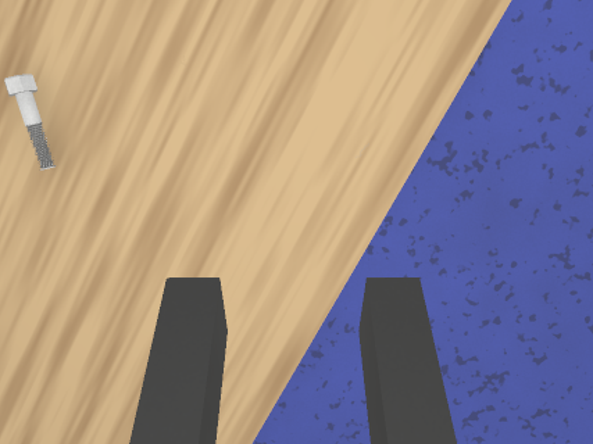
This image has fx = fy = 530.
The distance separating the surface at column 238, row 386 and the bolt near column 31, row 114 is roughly 13.2 cm.
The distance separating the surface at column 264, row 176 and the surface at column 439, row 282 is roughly 8.0 cm.
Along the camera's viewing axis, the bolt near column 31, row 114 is 19.1 cm out.
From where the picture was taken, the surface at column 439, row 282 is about 21.0 cm away.
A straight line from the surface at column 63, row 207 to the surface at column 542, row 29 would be 18.9 cm long.
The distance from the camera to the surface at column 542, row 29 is 19.0 cm.
